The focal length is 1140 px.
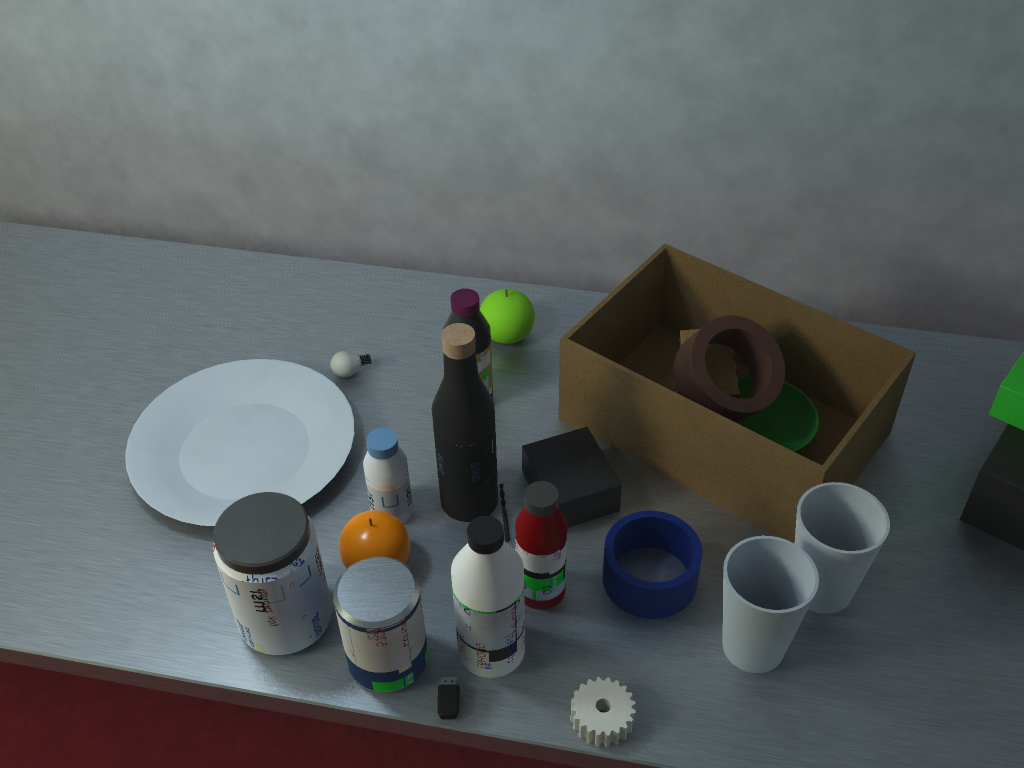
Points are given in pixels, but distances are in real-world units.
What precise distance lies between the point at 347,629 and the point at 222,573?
0.394 ft

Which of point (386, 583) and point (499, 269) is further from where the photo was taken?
point (499, 269)

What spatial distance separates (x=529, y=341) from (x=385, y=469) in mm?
317

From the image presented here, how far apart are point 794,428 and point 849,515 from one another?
18.5 cm

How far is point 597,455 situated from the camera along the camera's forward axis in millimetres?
1165

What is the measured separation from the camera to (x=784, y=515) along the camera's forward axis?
111.3cm

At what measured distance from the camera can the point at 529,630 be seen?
1068 mm

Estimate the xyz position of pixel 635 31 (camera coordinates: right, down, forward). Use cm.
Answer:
(14.9, -42.6, 137.9)

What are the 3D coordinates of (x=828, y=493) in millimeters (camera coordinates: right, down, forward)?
(292, 101, 1051)

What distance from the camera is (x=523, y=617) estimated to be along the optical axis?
1.006m

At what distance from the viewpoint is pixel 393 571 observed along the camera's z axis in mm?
984

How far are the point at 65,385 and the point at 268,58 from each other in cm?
51.3

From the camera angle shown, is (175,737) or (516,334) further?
(175,737)

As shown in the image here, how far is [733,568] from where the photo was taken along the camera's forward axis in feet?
3.297

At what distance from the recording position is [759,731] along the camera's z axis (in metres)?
0.992

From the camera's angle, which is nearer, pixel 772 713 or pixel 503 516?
pixel 772 713

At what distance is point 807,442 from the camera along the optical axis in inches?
46.60
